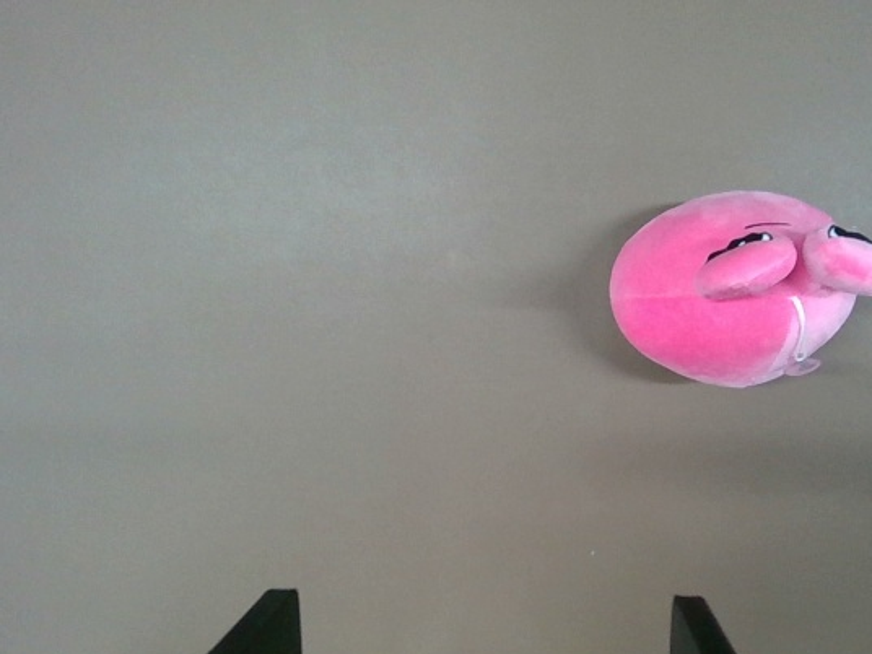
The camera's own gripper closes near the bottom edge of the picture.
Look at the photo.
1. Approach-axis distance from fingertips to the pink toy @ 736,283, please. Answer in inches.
9.0 inches
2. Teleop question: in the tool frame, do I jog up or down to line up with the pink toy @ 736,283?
up
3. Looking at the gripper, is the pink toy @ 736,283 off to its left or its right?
right
